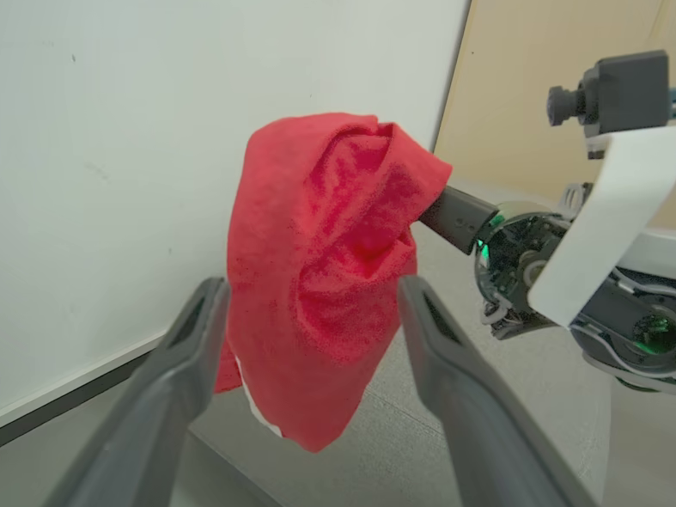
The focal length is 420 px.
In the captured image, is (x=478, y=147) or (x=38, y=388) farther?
(x=478, y=147)

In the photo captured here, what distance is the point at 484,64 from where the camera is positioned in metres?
1.41

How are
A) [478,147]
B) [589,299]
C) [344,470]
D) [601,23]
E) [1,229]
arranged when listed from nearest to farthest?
[589,299], [344,470], [1,229], [601,23], [478,147]

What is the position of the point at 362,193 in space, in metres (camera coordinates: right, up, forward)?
(0.011, 0.027, 0.190)

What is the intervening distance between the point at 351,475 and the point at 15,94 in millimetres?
630

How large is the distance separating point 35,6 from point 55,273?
0.38m

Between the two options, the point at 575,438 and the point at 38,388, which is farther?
the point at 38,388

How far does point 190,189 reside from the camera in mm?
805

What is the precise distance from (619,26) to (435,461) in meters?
1.23

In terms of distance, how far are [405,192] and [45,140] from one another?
23.00 inches

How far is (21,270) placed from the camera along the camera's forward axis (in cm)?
57.9

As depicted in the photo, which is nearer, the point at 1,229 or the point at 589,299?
the point at 589,299

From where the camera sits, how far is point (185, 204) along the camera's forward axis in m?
0.81

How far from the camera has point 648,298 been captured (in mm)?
185

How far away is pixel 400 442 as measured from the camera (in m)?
0.44

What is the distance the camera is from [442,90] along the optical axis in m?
1.69

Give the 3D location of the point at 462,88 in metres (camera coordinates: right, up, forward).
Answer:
(0.438, 0.581, 1.504)

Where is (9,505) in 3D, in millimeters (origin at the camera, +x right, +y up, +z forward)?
(-500, -387, 577)

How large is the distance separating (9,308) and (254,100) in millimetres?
592

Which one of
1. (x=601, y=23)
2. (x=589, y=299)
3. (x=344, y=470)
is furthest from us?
(x=601, y=23)

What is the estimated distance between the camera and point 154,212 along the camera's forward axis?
0.75m

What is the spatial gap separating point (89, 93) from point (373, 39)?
32.85 inches

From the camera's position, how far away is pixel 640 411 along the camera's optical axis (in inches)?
35.09
